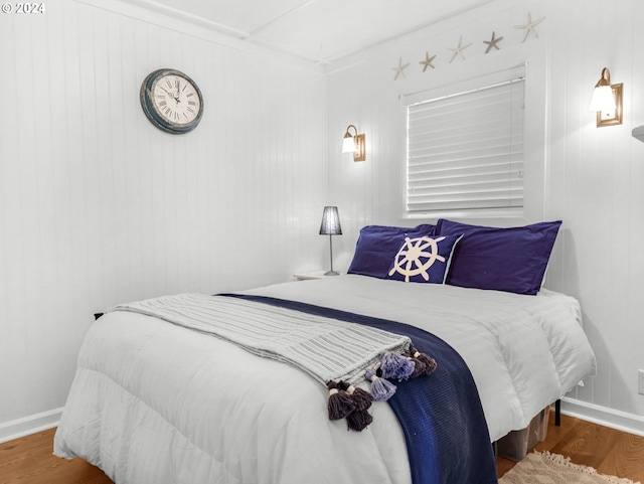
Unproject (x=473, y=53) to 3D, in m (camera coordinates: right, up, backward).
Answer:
(1.02, 1.26, -2.98)

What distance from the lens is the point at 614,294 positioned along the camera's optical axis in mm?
2402

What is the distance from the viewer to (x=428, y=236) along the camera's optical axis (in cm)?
274

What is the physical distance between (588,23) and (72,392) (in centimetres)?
321

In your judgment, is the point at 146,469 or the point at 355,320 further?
the point at 355,320

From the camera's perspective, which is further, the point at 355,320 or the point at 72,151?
the point at 72,151

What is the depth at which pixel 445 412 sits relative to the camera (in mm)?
1286

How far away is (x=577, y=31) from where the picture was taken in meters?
2.49

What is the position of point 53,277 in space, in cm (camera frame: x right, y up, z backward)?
(-155, -20, -256)

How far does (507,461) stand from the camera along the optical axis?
203 cm

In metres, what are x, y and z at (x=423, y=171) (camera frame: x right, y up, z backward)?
(0.76, 0.53, -3.34)

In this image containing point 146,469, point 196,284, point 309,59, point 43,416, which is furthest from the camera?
point 309,59

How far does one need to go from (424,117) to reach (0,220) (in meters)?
2.79

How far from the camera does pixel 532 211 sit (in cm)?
271

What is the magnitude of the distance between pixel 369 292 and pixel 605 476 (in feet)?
4.25

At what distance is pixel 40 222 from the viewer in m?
2.50

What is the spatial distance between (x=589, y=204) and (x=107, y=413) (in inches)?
102

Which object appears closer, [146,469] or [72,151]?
[146,469]

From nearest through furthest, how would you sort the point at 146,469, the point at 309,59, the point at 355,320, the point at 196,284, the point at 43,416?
the point at 146,469 < the point at 355,320 < the point at 43,416 < the point at 196,284 < the point at 309,59

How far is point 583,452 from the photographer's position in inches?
83.8

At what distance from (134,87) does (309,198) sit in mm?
1662

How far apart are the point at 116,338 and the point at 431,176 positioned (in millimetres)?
2385

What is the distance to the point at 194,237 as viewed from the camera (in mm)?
3186
